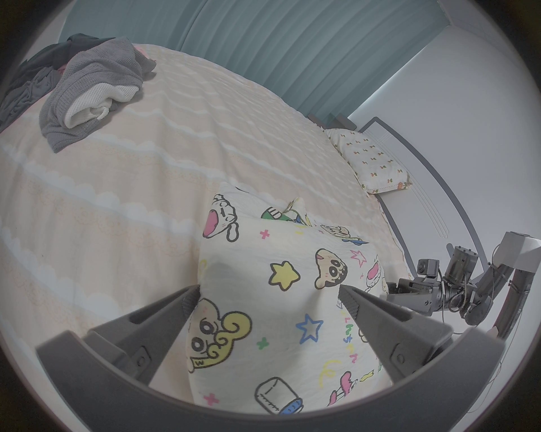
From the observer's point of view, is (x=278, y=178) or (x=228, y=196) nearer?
(x=228, y=196)

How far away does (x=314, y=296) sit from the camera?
0.330ft

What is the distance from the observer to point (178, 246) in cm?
10.6

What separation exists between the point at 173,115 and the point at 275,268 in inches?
10.28

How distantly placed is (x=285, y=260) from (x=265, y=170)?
6.61 inches

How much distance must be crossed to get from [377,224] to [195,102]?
2.320ft

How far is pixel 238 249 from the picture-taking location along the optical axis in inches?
3.85

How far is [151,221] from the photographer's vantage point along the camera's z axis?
0.330ft

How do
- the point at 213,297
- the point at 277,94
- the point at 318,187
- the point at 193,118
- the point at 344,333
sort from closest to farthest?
the point at 213,297 → the point at 344,333 → the point at 193,118 → the point at 318,187 → the point at 277,94

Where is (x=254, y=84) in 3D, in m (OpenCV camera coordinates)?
(-0.087, -0.794, 0.691)

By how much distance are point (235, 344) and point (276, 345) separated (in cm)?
2.6

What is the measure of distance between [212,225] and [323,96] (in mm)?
1676

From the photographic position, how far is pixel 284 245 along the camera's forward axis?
0.378ft

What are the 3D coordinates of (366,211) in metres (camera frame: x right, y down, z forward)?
(0.365, -0.018, 0.484)

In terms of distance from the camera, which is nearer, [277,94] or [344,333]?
[344,333]

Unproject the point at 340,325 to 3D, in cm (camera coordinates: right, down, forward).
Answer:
(6.1, 9.4, 9.9)

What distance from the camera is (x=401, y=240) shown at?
0.704m

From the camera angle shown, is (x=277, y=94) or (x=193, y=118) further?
(x=277, y=94)

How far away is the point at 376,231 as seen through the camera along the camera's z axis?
0.444 meters

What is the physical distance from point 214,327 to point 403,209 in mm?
1118

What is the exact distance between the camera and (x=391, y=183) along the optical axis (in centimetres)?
71.9

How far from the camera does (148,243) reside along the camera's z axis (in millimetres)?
92

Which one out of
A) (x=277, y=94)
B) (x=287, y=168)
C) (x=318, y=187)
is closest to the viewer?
(x=287, y=168)
